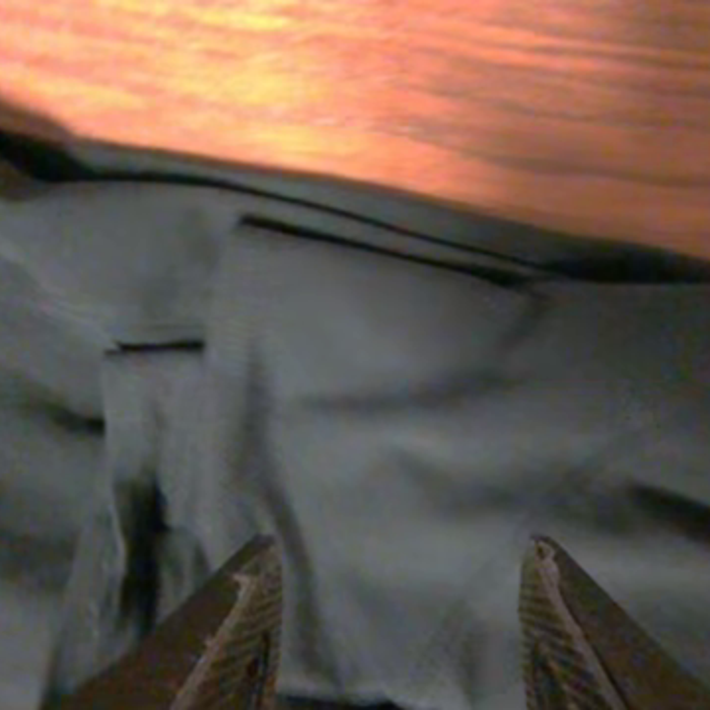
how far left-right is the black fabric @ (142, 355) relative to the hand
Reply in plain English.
Just about 81 millimeters left.

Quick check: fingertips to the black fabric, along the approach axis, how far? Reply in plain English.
About 108 millimeters.

